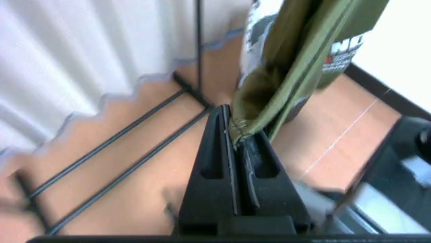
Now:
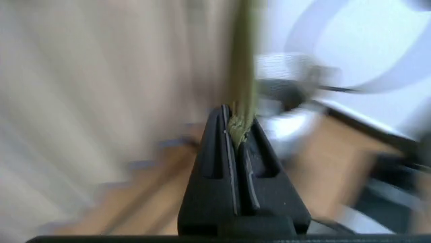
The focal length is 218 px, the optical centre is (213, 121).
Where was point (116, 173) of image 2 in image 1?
[85, 106]
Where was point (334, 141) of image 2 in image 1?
[342, 100]
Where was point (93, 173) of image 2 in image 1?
[56, 103]
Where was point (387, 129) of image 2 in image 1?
[406, 93]
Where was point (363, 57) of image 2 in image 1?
out of view
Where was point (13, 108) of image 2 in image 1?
out of view
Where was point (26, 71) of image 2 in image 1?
out of view
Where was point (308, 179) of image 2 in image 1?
[305, 138]
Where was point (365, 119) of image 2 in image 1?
[383, 79]
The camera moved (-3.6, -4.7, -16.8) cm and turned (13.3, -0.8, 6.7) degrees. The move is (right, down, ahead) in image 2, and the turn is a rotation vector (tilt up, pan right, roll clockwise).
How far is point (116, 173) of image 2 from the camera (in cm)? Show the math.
Same point in image 1: (85, 106)
Lens distortion: small
Corrected for the turn = (85, 106) rotated by (-13.3, 0.8, -6.7) degrees = (89, 172)
Shift in x = 89 − 116 = -27 px
Pixels from centre = 89 − 213 = -124 px
Depth = (focal length × move right − pixels from centre × move ahead) ÷ shift = (218 × (-3.6) − (-124) × (-16.8)) ÷ (-27) = (-784.8 − 2083.2) ÷ (-27) = -2868 ÷ (-27) = 106.2 cm
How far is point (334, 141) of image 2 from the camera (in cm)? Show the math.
Same point in image 1: (342, 100)
Lens distortion: small
Corrected for the turn = (342, 100) rotated by (-13.3, 0.8, -6.7) degrees = (345, 136)
Shift in x = 345 − 334 = 11 px
Pixels from centre = 345 − 213 = 132 px
Depth = (focal length × move right − pixels from centre × move ahead) ÷ shift = (218 × (-3.6) − 132 × (-16.8)) ÷ 11 = (-784.8 − (-2217.6)) ÷ 11 = 1432.8 ÷ 11 = 130.3 cm
